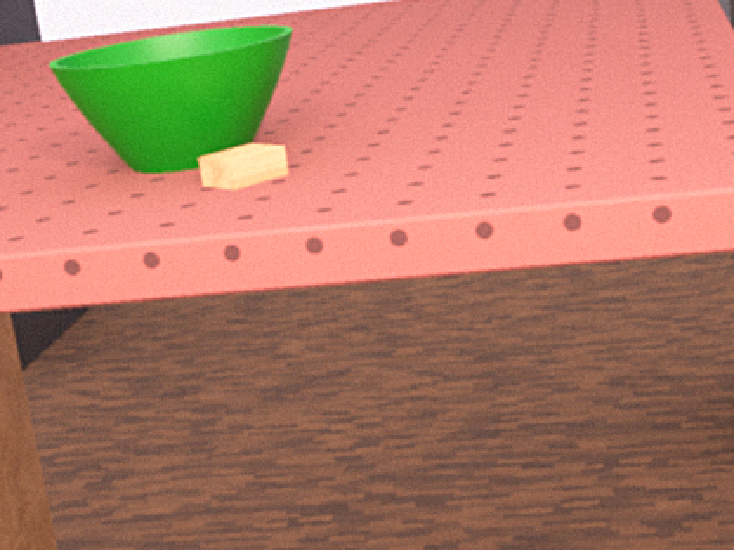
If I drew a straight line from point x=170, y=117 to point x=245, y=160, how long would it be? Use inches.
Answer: 2.7 in.
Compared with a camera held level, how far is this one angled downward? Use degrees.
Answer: 15°.
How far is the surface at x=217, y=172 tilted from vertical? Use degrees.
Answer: 0°.
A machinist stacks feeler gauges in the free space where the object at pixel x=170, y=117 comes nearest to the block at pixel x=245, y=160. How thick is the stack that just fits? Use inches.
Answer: 1.1 in.
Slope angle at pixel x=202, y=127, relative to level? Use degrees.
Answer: 59°.
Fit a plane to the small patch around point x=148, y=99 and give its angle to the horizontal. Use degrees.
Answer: 64°.
